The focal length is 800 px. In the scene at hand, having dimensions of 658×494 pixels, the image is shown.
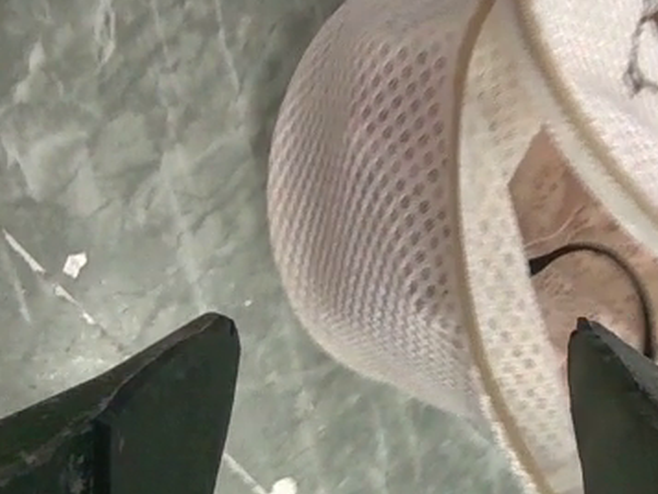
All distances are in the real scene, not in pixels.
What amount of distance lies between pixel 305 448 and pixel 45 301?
0.116 meters

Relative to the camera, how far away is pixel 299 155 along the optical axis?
10.16 inches

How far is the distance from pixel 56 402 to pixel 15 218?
0.554ft

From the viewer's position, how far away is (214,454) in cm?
13.6

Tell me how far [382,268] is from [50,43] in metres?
0.121

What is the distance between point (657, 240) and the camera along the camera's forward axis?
0.210 meters

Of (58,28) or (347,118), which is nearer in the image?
(347,118)

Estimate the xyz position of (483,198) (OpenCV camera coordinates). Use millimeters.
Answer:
(38, -12, 191)

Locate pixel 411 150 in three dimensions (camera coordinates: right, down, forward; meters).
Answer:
(0.022, -0.025, 0.204)

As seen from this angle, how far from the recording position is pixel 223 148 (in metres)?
0.276

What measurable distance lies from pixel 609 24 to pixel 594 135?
0.132 feet

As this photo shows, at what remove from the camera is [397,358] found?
0.233 meters

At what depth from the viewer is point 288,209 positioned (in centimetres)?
26.9

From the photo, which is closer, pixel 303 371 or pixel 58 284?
pixel 58 284

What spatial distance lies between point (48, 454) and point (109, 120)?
188mm

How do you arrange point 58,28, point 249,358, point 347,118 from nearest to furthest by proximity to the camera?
1. point 347,118
2. point 58,28
3. point 249,358

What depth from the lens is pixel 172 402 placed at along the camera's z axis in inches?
4.55

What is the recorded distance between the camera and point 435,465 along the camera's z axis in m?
0.352

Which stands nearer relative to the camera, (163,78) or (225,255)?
(163,78)

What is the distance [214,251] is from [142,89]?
0.197 ft

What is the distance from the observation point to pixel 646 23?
226mm

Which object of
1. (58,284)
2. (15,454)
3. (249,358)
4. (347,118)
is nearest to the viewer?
(15,454)

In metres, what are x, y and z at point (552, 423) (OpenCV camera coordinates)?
(0.058, 0.046, 0.202)
